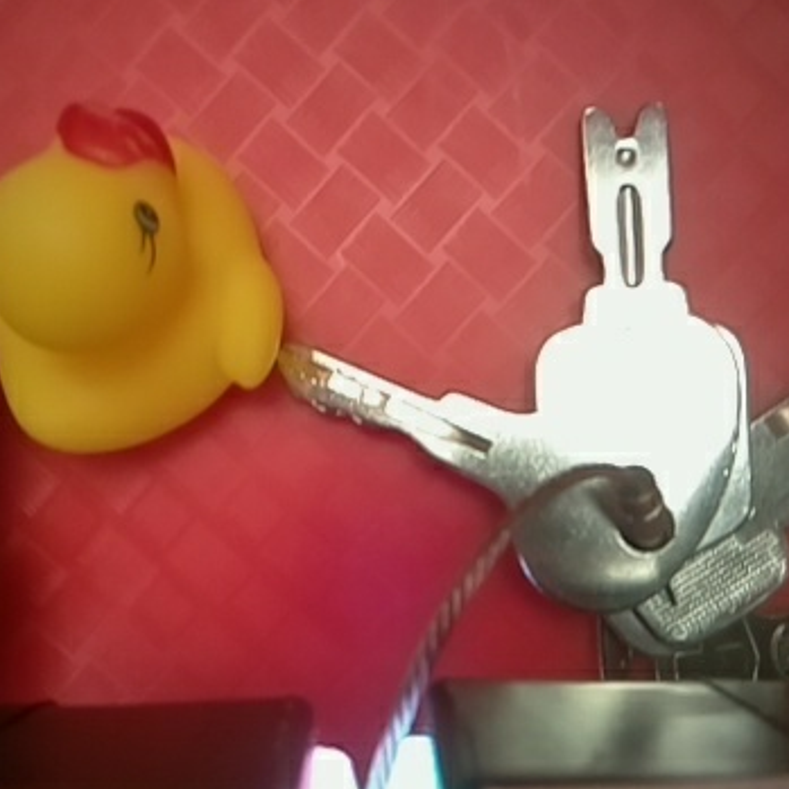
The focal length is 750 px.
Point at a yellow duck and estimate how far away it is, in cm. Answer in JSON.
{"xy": [116, 256], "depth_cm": 6.3}
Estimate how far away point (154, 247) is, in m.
0.07
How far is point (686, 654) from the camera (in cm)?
8.5
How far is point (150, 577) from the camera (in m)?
0.09
